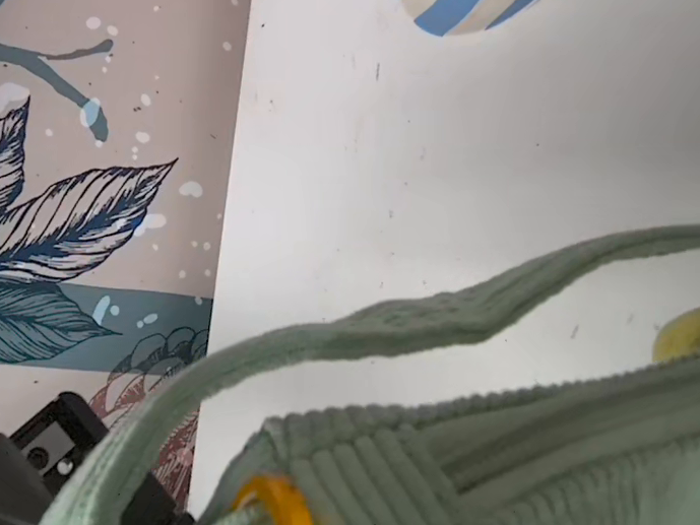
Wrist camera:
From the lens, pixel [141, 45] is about 72cm away.
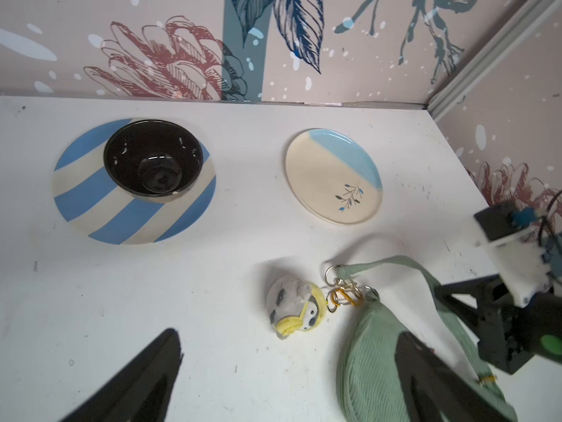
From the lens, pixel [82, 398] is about 25cm away.
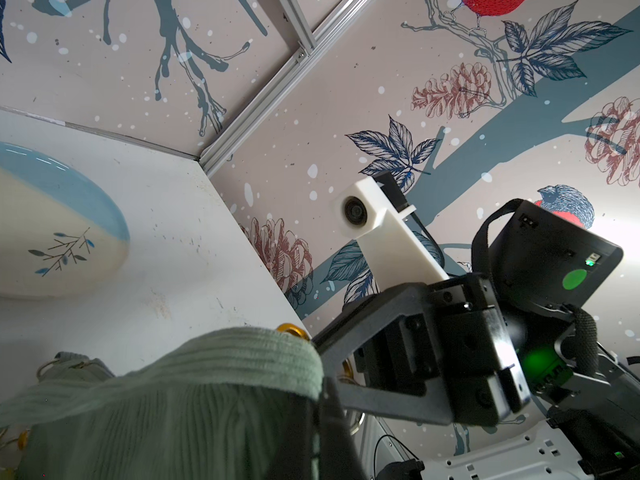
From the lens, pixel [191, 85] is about 61cm away.
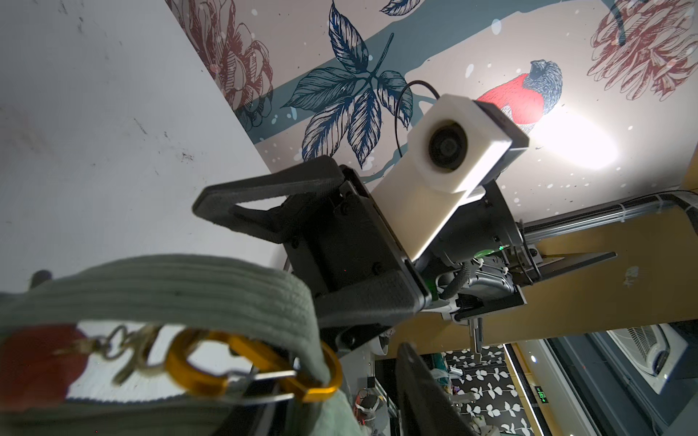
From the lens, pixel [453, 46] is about 49cm away.
